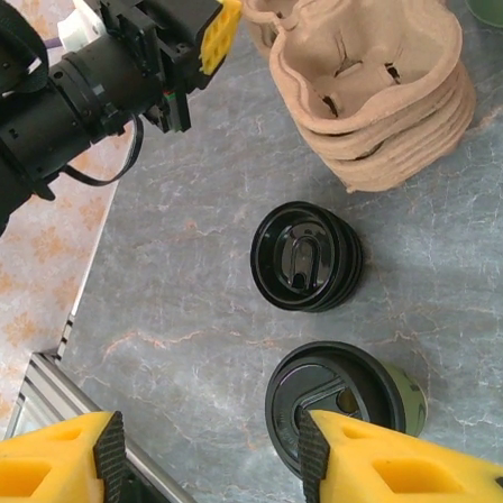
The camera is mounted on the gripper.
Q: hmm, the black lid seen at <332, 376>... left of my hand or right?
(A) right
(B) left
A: (A) right
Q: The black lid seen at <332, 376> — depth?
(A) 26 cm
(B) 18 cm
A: (A) 26 cm
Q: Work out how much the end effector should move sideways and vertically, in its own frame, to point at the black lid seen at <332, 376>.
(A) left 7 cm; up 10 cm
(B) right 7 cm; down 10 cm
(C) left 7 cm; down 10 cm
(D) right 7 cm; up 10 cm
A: (B) right 7 cm; down 10 cm
